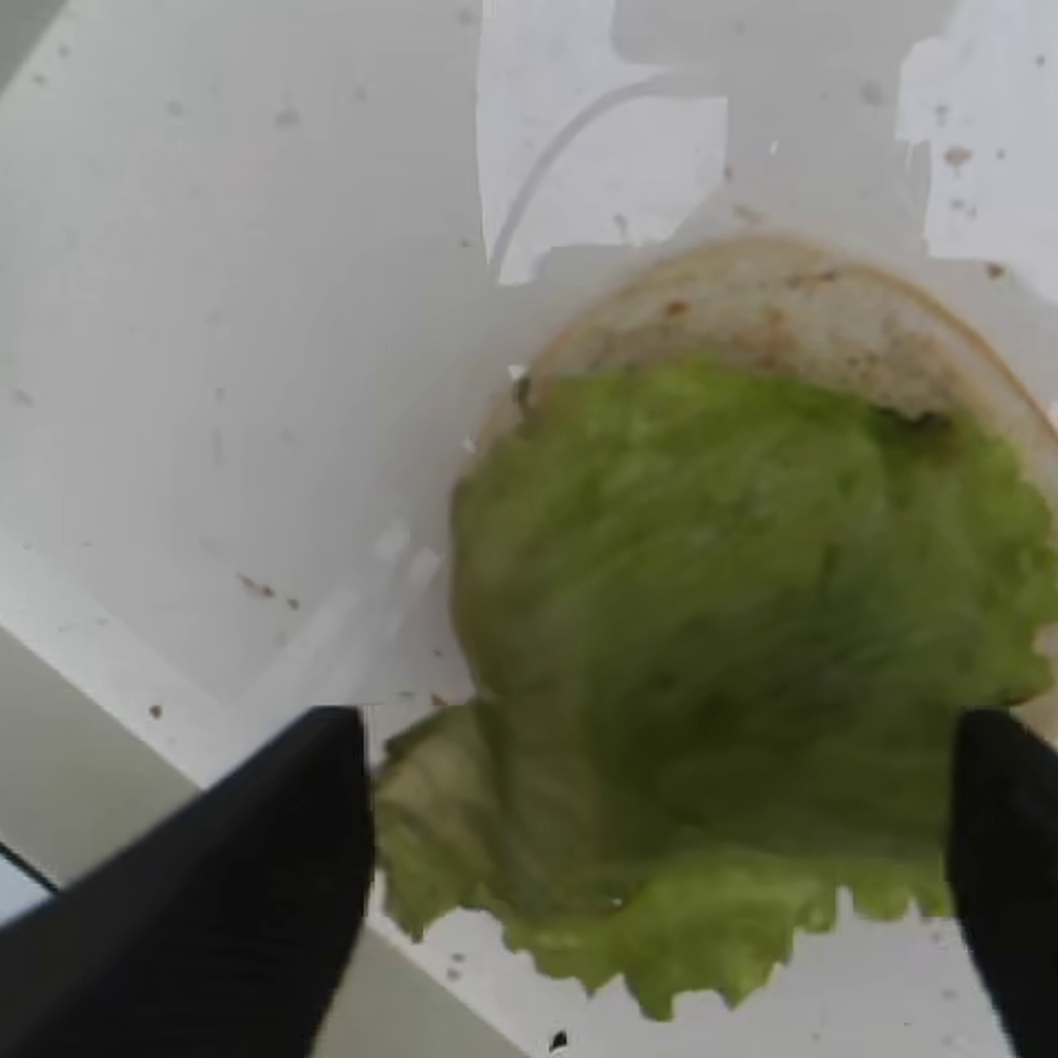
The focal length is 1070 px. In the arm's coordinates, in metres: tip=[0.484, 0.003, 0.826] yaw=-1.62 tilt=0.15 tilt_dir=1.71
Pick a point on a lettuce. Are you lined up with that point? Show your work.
Lettuce: pixel (726, 706)
Spot straight below the gripper: (669, 758)
Offset right in the image ≈ 0.006 m
Offset up in the image ≈ 0.006 m
Image right, in the arm's axes = (cos(yaw), sin(yaw)) = (cos(-1.62), sin(-1.62)) = (-0.049, -0.999)
Image up, in the arm's axes = (-sin(yaw), cos(yaw)) = (0.999, -0.049)
Move = offset right × image right + offset up × image up = 0.006 × (-0.049, -0.999) + 0.006 × (0.999, -0.049) = (0.006, -0.006) m
New position = tip + move = (0.484, 0.003) + (0.006, -0.006) = (0.490, -0.003) m
Distance to move = √(0.006² + (-0.006)²) = 0.008 m
Lined up (within 0.02 m)? 0.008 < 0.02, so yes
